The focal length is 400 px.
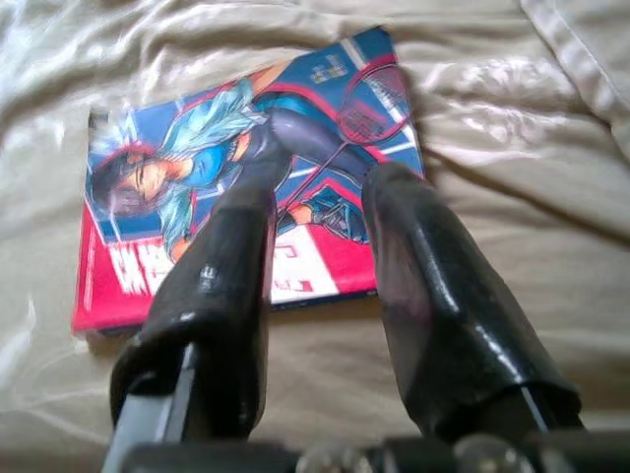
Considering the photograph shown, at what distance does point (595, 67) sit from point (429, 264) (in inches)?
7.19

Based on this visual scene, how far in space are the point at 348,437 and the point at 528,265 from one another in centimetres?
11.5

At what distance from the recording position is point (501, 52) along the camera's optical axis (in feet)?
0.695

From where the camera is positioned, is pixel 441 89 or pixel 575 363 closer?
pixel 575 363

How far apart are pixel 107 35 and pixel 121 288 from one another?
221mm

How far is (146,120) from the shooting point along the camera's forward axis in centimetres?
27.5

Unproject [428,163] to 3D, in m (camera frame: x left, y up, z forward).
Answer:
(-0.062, 0.037, 0.207)

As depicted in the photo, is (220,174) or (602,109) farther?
(220,174)

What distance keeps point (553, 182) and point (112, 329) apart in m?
0.244

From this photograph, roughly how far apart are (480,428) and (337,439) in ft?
0.436

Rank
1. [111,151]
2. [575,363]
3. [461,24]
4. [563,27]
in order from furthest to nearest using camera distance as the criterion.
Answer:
[111,151] > [461,24] > [563,27] > [575,363]

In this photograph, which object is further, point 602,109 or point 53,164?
point 53,164

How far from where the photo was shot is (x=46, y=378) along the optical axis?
0.228 meters

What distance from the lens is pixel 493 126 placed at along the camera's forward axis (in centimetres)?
20.1

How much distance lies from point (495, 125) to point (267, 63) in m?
0.153

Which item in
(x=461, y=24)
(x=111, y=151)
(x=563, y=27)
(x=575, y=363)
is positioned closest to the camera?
(x=575, y=363)

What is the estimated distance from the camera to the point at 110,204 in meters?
0.256

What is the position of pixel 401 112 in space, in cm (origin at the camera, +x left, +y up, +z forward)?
(-4.9, 6.7, 21.9)

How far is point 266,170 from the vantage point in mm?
229

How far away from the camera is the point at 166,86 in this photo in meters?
0.284

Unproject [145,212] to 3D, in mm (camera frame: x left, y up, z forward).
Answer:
(105, 13, 246)

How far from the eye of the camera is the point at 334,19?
0.263 m

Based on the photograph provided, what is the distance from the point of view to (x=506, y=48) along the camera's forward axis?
0.212m
